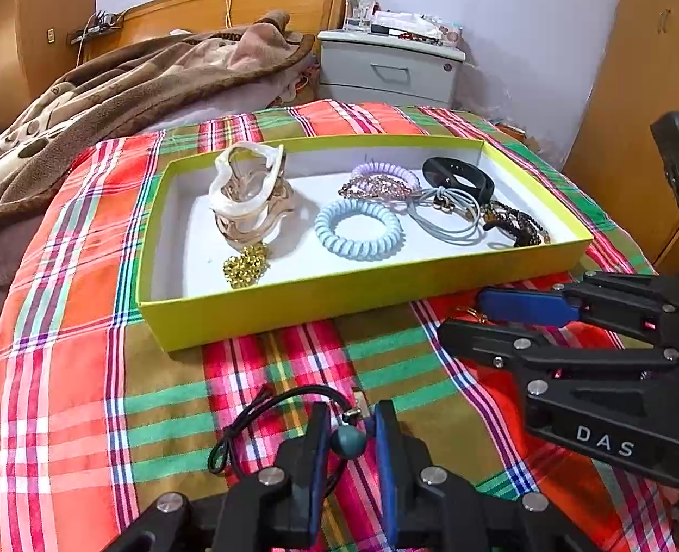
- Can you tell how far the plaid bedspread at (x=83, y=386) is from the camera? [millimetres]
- Estimated at 124 millimetres.
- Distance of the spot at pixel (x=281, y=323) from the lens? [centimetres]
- 15.3 centimetres.
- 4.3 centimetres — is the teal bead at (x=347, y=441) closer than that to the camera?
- no
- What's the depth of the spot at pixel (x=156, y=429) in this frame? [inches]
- Its depth is about 4.6 inches.
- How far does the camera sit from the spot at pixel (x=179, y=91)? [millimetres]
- The depth is 500 millimetres.
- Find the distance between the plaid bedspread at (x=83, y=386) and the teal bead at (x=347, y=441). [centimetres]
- Roughly 13.3 centimetres.
